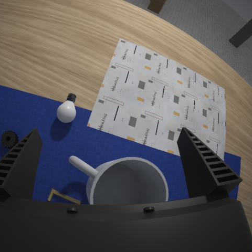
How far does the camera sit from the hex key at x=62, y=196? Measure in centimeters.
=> Estimated at 21.2 centimeters.
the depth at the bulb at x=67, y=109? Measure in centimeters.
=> Looks like 22.3 centimeters.
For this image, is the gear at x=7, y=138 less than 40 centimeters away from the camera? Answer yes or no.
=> Yes.
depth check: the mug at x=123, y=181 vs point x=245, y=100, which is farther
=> It would be point x=245, y=100.
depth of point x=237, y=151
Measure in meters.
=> Somewhere near 0.341 meters.
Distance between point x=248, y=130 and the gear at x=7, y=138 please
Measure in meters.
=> roughly 0.553 meters
